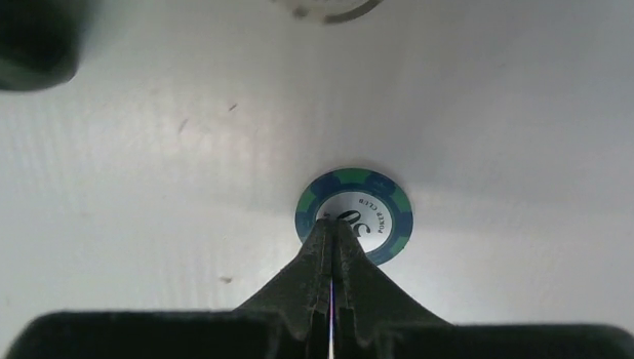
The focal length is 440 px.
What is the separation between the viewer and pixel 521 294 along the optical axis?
163 millimetres

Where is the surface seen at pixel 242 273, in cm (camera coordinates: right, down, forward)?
(-2.8, 3.6, 17.0)

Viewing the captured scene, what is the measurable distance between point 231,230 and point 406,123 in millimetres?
73

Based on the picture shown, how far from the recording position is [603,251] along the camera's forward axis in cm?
15.0

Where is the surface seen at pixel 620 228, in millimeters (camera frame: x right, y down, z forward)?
(103, 17, 144)

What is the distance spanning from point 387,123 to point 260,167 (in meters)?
0.044

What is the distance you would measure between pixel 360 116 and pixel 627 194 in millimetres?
91

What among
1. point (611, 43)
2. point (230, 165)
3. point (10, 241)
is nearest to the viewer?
point (611, 43)

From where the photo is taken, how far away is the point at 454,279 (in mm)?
162

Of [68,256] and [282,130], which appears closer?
[282,130]

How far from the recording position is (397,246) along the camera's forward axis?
0.153 metres

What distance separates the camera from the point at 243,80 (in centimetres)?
13.2

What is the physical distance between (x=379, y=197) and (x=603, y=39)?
7.8cm

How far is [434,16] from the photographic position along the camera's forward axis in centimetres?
11.8

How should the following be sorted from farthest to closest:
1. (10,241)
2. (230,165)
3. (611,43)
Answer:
1. (10,241)
2. (230,165)
3. (611,43)

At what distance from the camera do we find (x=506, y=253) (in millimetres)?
154

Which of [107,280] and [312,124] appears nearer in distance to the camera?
[312,124]

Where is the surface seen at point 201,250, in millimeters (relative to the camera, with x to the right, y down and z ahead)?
(-43, 26, 166)

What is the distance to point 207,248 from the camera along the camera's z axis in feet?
0.543

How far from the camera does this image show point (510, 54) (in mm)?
121

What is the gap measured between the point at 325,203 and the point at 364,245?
2.1 cm

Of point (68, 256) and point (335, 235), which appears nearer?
point (335, 235)

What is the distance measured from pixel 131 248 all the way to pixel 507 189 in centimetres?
13.6
